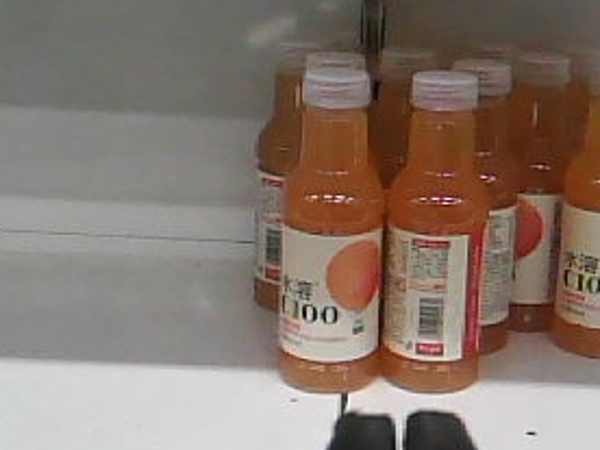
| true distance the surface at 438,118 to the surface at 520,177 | 12.4 centimeters |
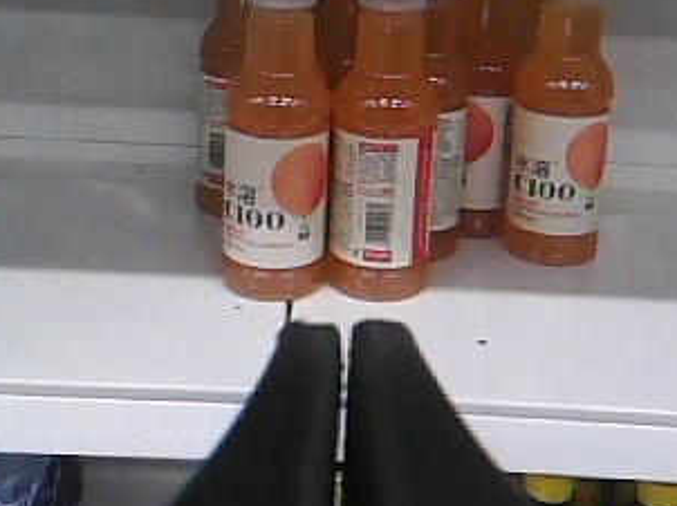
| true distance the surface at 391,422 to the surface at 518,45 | 67.0 centimeters |
